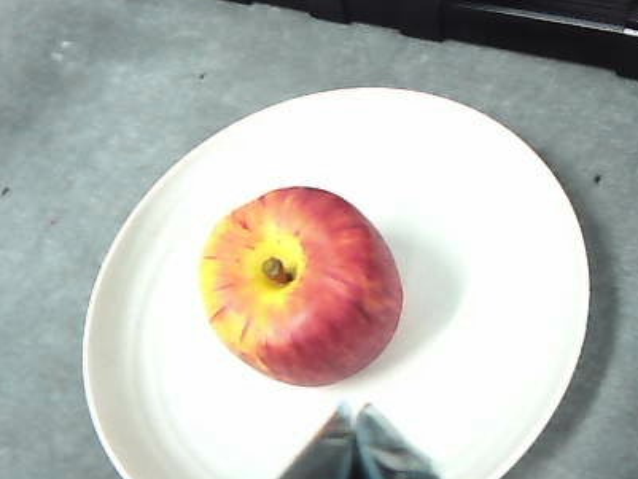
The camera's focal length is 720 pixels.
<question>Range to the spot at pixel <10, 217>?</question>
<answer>roughly 38.4 cm</answer>
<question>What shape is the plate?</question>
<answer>The plate is round.</answer>
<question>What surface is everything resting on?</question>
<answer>A plain grey surface.</answer>
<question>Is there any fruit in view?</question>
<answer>Yes, there is an apple.</answer>
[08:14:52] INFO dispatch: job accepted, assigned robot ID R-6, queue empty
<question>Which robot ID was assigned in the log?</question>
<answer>The assigned robot ID is R-6.</answer>
